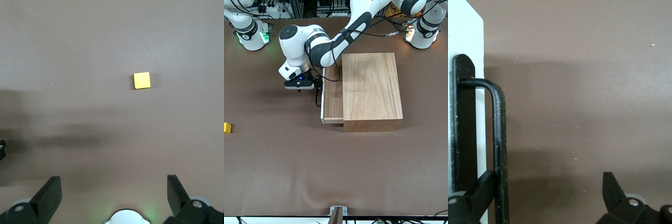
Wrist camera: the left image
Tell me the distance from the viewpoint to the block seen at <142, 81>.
~23.3 inches
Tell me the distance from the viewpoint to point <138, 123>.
~26.0 inches
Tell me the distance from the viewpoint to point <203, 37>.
~23.0 inches
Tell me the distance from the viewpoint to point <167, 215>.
~28.2 inches
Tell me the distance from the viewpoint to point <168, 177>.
~5.7 inches
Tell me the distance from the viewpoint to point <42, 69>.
~26.0 inches
